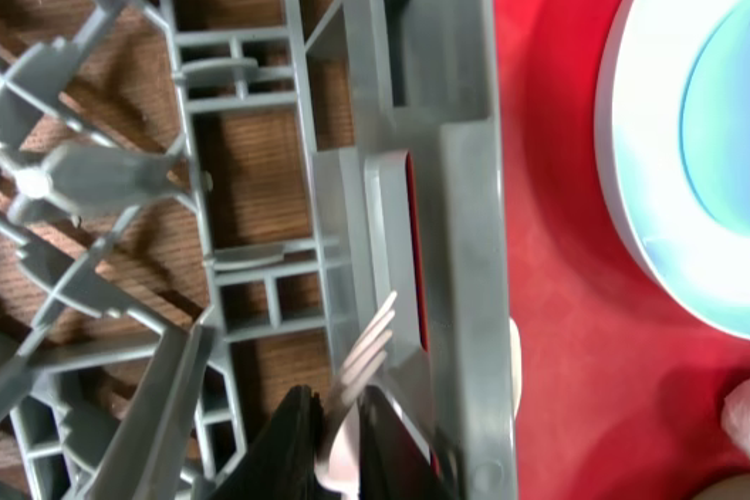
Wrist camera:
the fork near <361, 361> height off gripper centerline, wrist view (cm):
up 0.6
axial distance tip to the fork near <361, 361> (cm):
0.7
